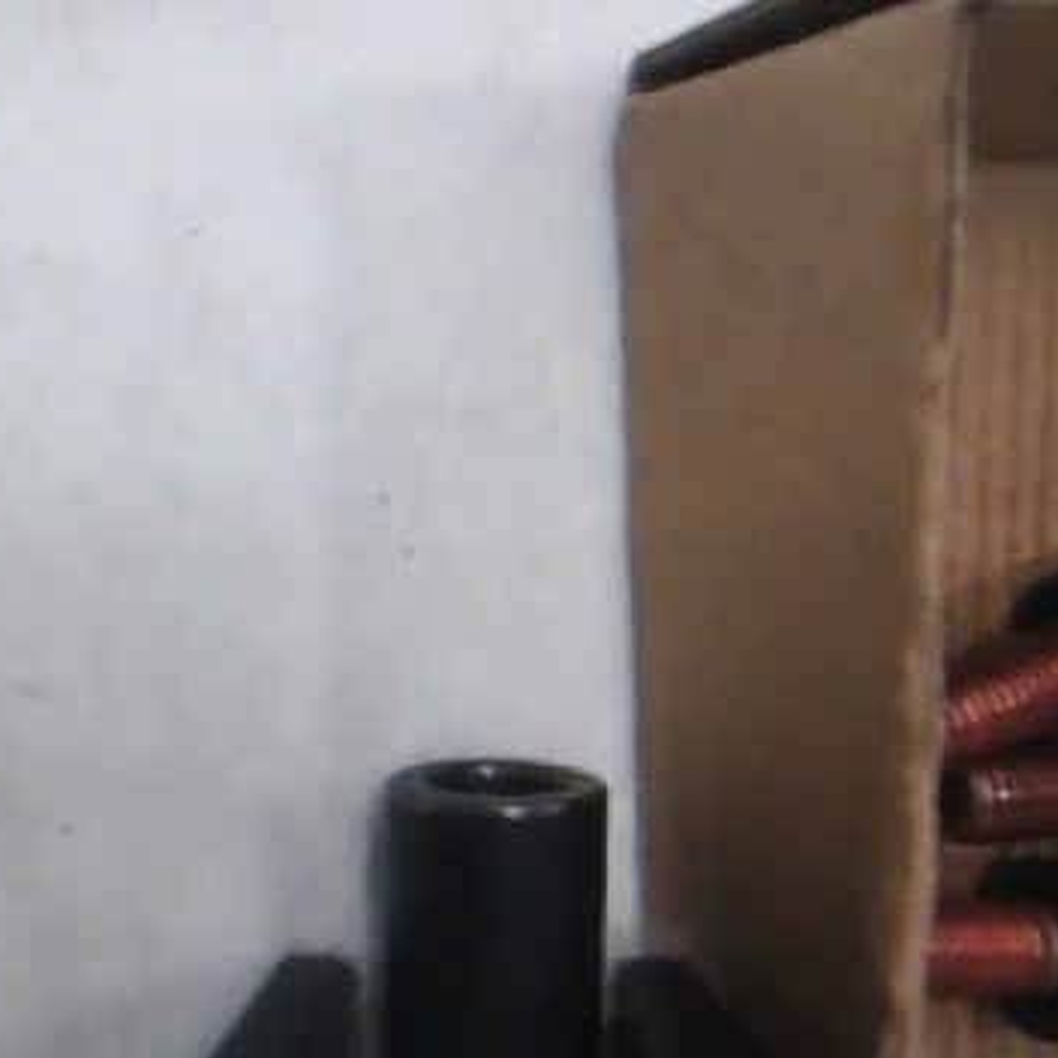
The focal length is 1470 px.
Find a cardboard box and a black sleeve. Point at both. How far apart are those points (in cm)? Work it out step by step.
Cardboard box: pixel (773, 602), depth ≈ 10.5 cm
Black sleeve: pixel (488, 936), depth ≈ 10.5 cm
Offset in the image plane ≈ 3.1 cm
Depth offset = 10.5 - 10.5 = 0.0 cm
Total distance = √(offset in the image plane² + depth offset²) = √(3.1² + 0.0²) = 3.1 cm
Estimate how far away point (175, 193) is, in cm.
10.4
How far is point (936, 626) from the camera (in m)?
0.09
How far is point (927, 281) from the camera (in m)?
0.09
